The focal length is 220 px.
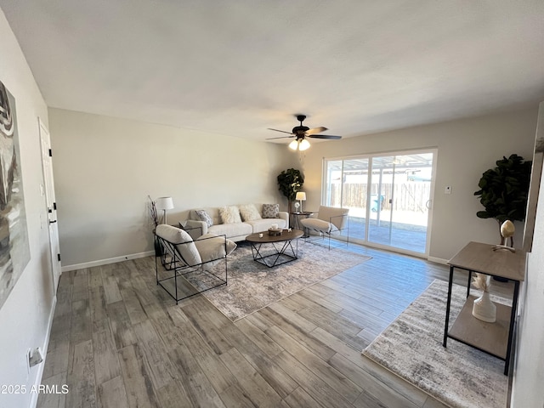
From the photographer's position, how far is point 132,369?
177 centimetres

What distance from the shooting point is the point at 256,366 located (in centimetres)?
179

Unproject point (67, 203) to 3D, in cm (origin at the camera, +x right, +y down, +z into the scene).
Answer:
(-325, -1, 357)

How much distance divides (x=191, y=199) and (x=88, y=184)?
5.81 feet

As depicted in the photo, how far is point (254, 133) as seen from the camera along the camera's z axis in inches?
202

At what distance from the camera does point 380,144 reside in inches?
190

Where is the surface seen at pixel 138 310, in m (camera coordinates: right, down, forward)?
(-1.53, 1.22, 2.56)

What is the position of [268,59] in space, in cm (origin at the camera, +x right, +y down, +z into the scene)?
(-3, -129, 199)

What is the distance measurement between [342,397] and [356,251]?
3.53 metres

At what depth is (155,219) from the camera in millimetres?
4414

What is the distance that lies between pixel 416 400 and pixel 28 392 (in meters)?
2.51

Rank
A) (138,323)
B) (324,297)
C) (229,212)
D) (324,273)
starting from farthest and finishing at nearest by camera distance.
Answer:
(229,212), (324,273), (324,297), (138,323)

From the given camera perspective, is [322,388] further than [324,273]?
No

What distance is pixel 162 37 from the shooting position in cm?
172

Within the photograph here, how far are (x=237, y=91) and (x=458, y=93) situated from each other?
2.63 metres

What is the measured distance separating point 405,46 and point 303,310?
270cm

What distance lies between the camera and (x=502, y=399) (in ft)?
5.00

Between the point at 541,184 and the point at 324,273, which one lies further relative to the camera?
the point at 324,273

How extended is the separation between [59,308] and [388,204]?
5.63 metres

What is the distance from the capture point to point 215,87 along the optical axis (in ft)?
8.44

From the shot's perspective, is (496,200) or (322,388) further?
(496,200)

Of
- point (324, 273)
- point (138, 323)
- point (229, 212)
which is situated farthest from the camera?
point (229, 212)

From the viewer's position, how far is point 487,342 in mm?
1805
